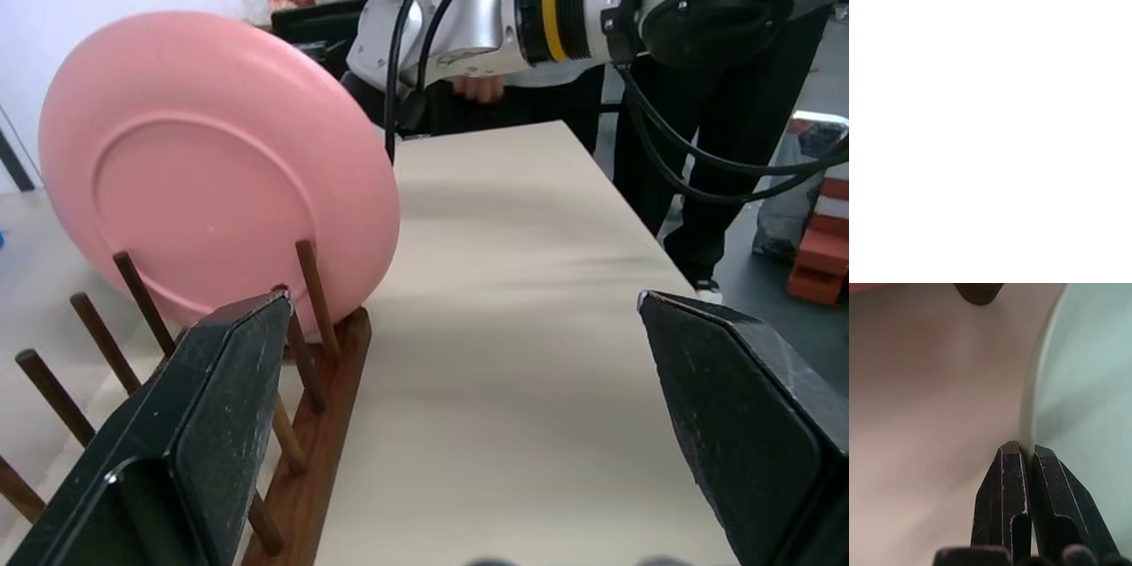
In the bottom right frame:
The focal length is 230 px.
Prompt: What's the depth of the green plate at <1114, 418> in this frame in centimeters? Reply in plain English.
Response: The distance from the camera to the green plate at <1114, 418> is 13.2 cm.

Prompt: Work out which of the surface at <1065, 393> and the surface at <988, 306> is closer to the camera. Reply in plain English.
Response: From the camera's viewpoint, the closer of the surface at <1065, 393> and the surface at <988, 306> is the surface at <1065, 393>.

Prompt: Of the surface at <1059, 478> and the surface at <943, 502>, which sits deeper in the scene? Reply in plain English.
Response: Of the surface at <1059, 478> and the surface at <943, 502>, the one farther from the camera is the surface at <943, 502>.

Prompt: What depth does the camera see the surface at <1100, 297> at in centimeters? Reply in plain English.
Response: The camera sees the surface at <1100, 297> at a depth of 10.7 cm.

